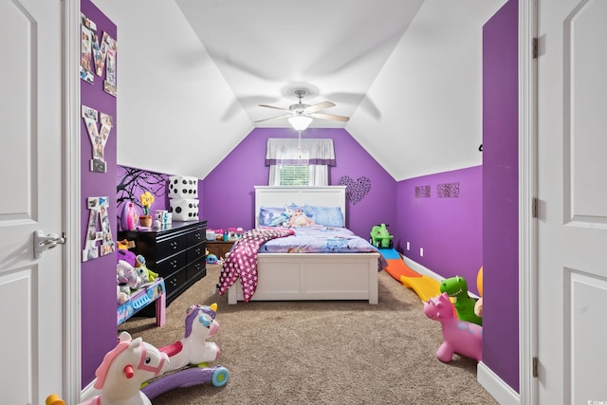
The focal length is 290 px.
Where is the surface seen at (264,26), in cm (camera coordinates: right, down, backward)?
(-33, -150, -243)

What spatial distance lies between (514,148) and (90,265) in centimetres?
228

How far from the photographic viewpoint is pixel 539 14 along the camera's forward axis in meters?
1.31

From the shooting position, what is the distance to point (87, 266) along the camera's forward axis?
4.88 feet

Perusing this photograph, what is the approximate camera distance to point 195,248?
3.90m

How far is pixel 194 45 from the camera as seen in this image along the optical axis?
2.63 m

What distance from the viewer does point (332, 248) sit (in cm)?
310

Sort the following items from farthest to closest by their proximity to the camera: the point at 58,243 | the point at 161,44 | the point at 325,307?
the point at 325,307
the point at 161,44
the point at 58,243

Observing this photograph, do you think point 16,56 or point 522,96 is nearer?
point 16,56

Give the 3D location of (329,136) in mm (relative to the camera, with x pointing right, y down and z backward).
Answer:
(516, -1312, -5637)

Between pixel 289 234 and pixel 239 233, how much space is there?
1.96 meters

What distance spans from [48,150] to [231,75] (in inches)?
97.9

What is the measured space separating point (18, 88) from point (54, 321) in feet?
3.21

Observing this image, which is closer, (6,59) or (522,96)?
(6,59)

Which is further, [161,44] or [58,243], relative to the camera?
[161,44]

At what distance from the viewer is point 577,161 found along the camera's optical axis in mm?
1131

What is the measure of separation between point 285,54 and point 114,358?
2.78 m

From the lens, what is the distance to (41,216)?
3.93ft

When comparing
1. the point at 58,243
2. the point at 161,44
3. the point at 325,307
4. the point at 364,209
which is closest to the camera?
the point at 58,243

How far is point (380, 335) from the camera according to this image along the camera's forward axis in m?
2.34

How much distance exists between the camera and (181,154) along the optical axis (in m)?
3.92

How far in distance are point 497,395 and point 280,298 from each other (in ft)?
6.62

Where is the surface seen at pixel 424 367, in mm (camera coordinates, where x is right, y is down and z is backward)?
(804, 1098, -1896)
